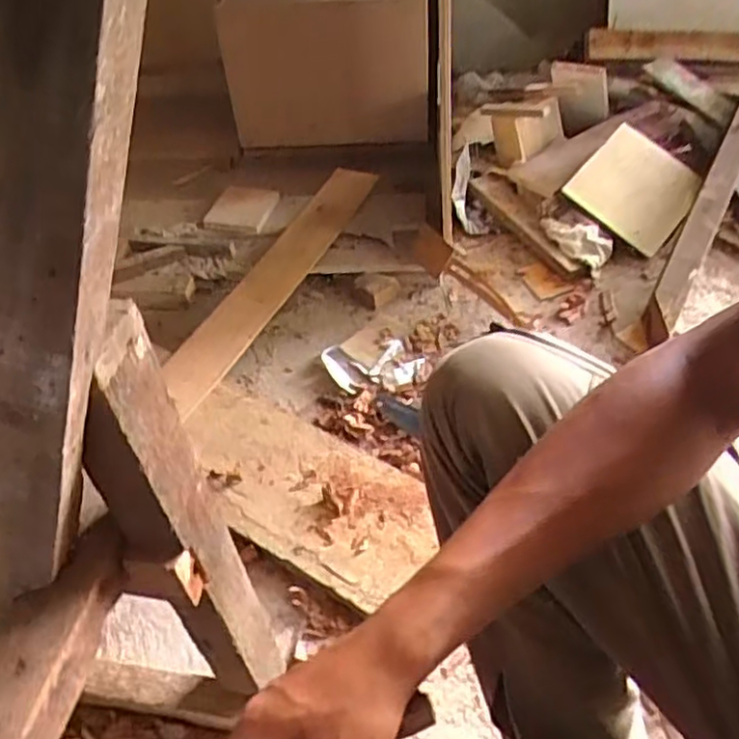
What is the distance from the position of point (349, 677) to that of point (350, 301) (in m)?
0.940

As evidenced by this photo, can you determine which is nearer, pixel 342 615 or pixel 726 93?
pixel 342 615

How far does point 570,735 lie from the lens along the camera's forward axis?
0.541 metres

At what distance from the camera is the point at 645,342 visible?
1.112 metres

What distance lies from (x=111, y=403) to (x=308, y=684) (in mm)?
192

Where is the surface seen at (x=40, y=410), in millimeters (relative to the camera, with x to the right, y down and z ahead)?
(-169, 21, 361)

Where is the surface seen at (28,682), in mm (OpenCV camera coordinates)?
(-221, 202, 456)

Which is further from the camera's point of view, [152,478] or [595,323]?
[595,323]

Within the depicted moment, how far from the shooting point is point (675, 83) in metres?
1.420

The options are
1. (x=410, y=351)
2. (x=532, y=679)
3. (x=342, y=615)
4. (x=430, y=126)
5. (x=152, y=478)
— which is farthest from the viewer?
(x=430, y=126)

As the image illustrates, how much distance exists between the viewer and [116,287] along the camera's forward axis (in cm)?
126.9

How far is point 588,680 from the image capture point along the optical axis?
21.30 inches

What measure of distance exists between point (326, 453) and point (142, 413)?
0.562 m

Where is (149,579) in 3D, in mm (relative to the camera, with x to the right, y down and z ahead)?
(-169, 160, 539)

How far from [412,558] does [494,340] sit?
44.0cm

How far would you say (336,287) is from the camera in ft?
4.169

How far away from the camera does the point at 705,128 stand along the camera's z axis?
1402 mm

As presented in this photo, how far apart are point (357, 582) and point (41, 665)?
1.461 ft

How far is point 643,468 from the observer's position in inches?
15.88

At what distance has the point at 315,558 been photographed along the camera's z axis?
884 millimetres

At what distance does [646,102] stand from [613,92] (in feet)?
0.242

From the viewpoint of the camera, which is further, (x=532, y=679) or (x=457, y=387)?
(x=532, y=679)

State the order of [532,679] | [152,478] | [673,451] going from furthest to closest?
1. [532,679]
2. [152,478]
3. [673,451]
